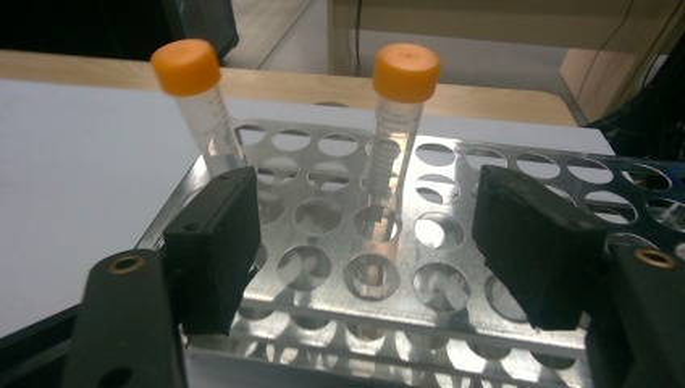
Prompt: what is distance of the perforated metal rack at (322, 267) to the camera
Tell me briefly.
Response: Looks like 4 inches.

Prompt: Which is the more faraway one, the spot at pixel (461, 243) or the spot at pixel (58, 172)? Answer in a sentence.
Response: The spot at pixel (58, 172) lies farther out.

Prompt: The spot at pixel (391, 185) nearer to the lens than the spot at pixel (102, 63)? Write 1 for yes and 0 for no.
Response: 1

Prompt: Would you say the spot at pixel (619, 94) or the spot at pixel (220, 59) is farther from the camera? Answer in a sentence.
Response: The spot at pixel (220, 59) is more distant.

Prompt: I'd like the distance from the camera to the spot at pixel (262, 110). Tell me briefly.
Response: 13 inches or so.

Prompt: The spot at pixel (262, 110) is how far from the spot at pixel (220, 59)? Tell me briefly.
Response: Estimated: 65 inches.

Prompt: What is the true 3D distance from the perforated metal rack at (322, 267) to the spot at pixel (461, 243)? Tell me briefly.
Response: About 2 inches, straight-line.

